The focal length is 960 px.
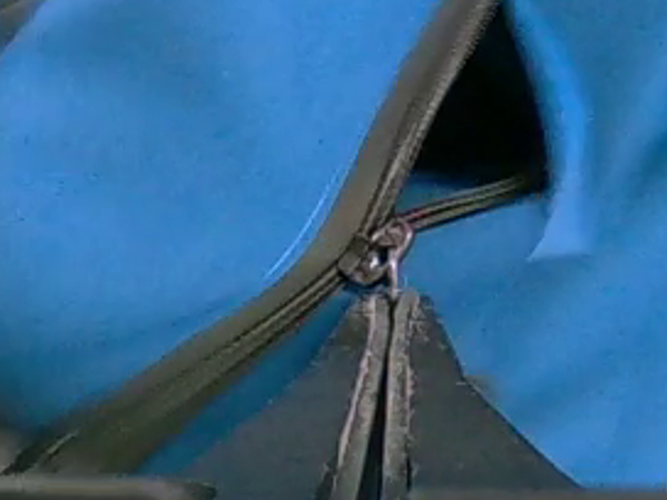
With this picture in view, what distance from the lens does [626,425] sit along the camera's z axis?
1.156 ft

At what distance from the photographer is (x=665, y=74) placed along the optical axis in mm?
314

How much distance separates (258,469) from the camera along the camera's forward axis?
3.29 inches

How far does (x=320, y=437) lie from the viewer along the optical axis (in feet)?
0.30

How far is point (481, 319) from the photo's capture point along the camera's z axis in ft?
1.07

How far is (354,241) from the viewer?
162 mm

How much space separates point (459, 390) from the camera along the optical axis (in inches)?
4.10

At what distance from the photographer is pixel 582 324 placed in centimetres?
34.1

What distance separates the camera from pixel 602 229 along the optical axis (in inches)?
13.09
